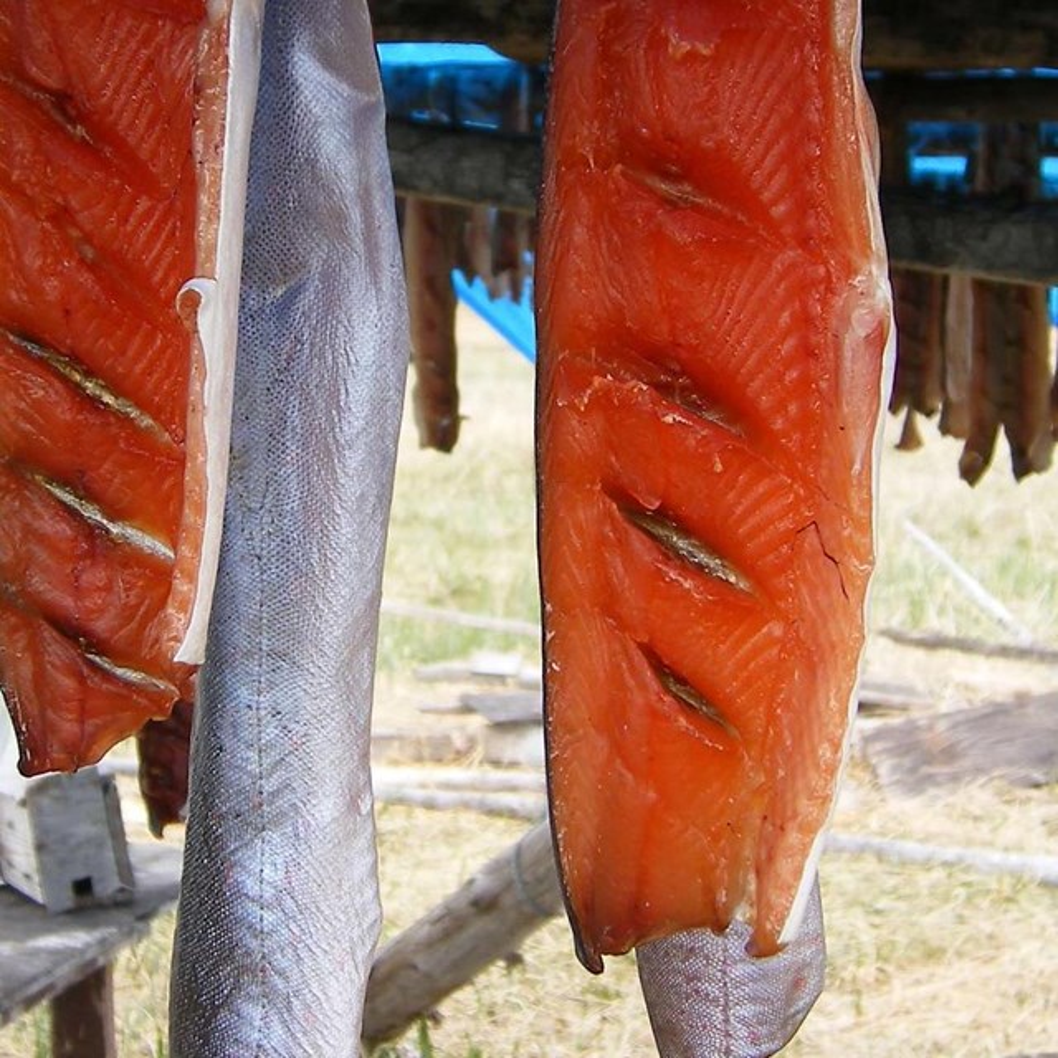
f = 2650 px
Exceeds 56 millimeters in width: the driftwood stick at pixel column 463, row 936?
yes

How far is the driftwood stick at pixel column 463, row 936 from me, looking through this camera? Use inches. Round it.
161 inches

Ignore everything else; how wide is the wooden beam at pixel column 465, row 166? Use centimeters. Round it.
9 centimeters

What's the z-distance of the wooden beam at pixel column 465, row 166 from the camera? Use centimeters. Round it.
317 centimeters

